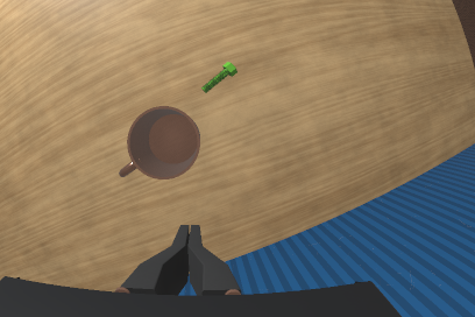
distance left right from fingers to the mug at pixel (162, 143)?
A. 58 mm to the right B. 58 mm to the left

B

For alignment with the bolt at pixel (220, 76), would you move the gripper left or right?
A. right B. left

A

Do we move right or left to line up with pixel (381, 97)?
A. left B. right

B

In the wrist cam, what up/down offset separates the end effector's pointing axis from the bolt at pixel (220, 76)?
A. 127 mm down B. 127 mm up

B

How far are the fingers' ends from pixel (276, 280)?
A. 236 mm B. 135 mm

A

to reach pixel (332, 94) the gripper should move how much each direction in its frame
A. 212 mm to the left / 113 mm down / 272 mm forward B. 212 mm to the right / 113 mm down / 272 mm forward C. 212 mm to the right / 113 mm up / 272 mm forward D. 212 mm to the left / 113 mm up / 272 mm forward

C

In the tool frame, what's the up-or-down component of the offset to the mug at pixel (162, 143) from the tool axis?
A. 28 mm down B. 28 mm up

B

